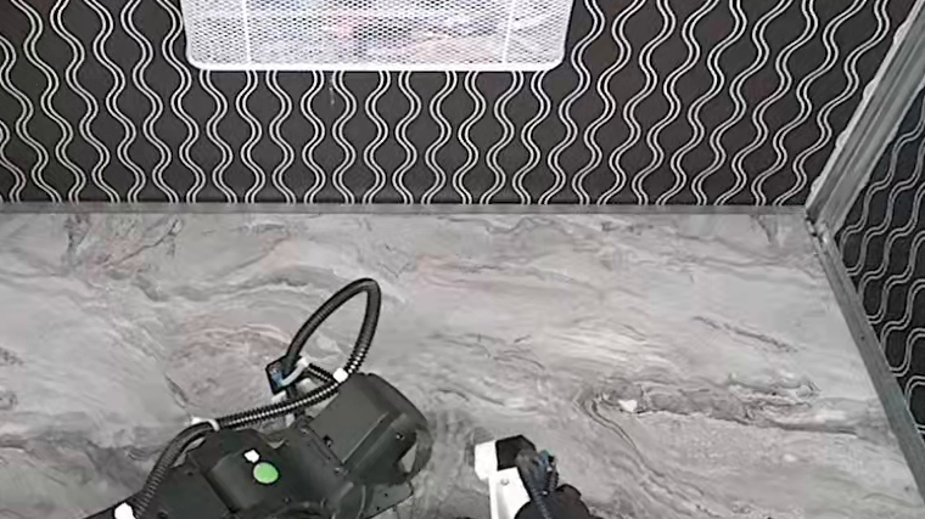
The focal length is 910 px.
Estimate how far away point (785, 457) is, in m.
0.99
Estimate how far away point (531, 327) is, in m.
1.11
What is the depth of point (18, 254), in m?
1.18
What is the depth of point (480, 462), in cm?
77.6
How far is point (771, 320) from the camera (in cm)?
111.6
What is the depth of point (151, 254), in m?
1.18
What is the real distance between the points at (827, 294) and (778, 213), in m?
0.15
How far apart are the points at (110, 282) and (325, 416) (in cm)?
61.3
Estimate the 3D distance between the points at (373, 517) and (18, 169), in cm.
76.6
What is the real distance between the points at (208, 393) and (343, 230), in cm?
29.6
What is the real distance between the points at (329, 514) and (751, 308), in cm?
75.8
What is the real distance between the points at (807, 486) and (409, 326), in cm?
46.9
